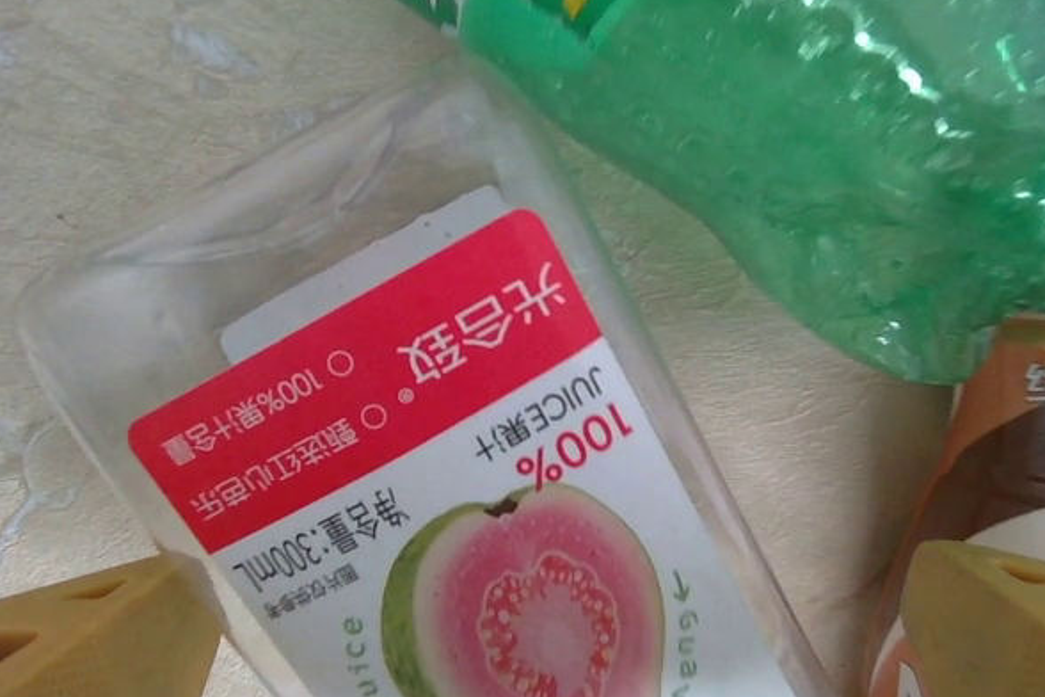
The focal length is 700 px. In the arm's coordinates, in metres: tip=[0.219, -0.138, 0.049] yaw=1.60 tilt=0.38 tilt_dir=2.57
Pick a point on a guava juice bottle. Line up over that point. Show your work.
Guava juice bottle: pixel (500, 544)
Spot straight below the gripper: (553, 579)
Error right in the image ≈ -0.009 m
Error up in the image ≈ 0.010 m
Image right, in the arm's axes = (cos(yaw), sin(yaw)) = (cos(1.60), sin(1.60)) = (-0.029, 1.000)
Image up, in the arm's axes = (-sin(yaw), cos(yaw)) = (-1.000, -0.029)
Move = error right * image right + error up * image up = -0.009 * (-0.029, 1.000) + 0.010 * (-1.000, -0.029) = (-0.010, -0.009) m
Goal = tip + move = (0.219, -0.138) + (-0.010, -0.009) = (0.209, -0.147) m
Distance to move = sqrt((-0.010)^2 + (-0.009)^2) = 0.013 m
Lined up before moving (within 0.02 m)? 0.013 < 0.02, so yes
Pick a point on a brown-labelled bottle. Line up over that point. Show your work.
Brown-labelled bottle: pixel (1035, 438)
Spot straight below the gripper: (553, 579)
Error right in the image ≈ 0.080 m
Error up in the image ≈ 0.014 m
Image right, in the arm's axes = (cos(yaw), sin(yaw)) = (cos(1.60), sin(1.60)) = (-0.029, 1.000)
Image up, in the arm's axes = (-sin(yaw), cos(yaw)) = (-1.000, -0.029)
Move = error right * image right + error up * image up = 0.080 * (-0.029, 1.000) + 0.014 * (-1.000, -0.029) = (-0.016, 0.080) m
Goal = tip + move = (0.219, -0.138) + (-0.016, 0.080) = (0.203, -0.058) m
Distance to move = sqrt((-0.016)^2 + 0.080^2) = 0.082 m
Lined up before moving (within 0.02 m)? 0.082 >= 0.02, so no
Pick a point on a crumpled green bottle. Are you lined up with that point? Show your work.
Crumpled green bottle: pixel (875, 136)
Spot straight below the gripper: (553, 579)
Error right in the image ≈ 0.033 m
Error up in the image ≈ 0.057 m
Image right, in the arm's axes = (cos(yaw), sin(yaw)) = (cos(1.60), sin(1.60)) = (-0.029, 1.000)
Image up, in the arm's axes = (-sin(yaw), cos(yaw)) = (-1.000, -0.029)
Move = error right * image right + error up * image up = 0.033 * (-0.029, 1.000) + 0.057 * (-1.000, -0.029) = (-0.058, 0.031) m
Goal = tip + move = (0.219, -0.138) + (-0.058, 0.031) = (0.161, -0.107) m
Distance to move = sqrt((-0.058)^2 + 0.031^2) = 0.066 m
Lined up (within 0.02 m)? 0.066 >= 0.02, so no
